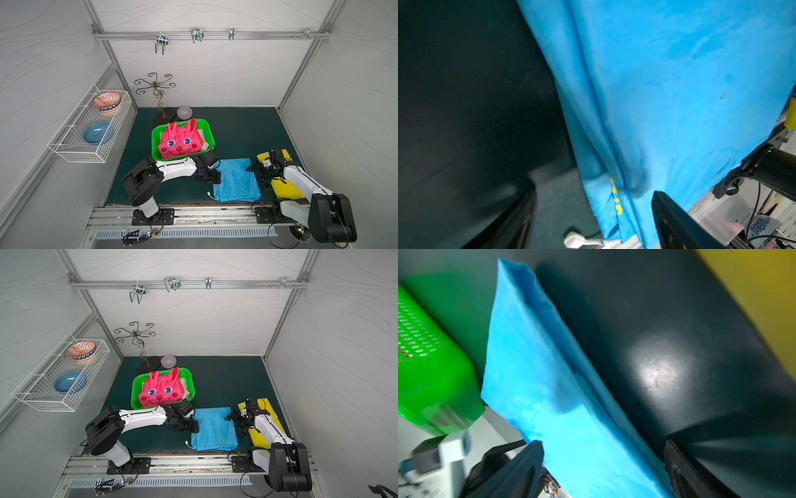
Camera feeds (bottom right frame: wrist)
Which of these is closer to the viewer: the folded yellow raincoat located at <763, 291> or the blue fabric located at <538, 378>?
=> That would be the folded yellow raincoat.
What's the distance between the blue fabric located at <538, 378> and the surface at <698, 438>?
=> Roughly 106 mm in a straight line.
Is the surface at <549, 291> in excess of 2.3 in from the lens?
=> yep
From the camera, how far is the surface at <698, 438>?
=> 81 mm from the camera.
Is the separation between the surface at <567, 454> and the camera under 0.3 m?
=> yep
